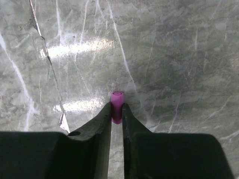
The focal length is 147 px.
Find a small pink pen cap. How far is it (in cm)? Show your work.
Pixel: (117, 98)
Opposite edges: (117, 91), (117, 123)
Apparent size = 123 - 91 = 32 px
Real size ~ 3.3 cm
Distance from the camera = focal length * real size / apparent size = 147 * 3.3 / 32 = 15.2 cm
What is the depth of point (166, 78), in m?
0.14
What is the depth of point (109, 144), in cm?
12.0
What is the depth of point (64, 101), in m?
0.15
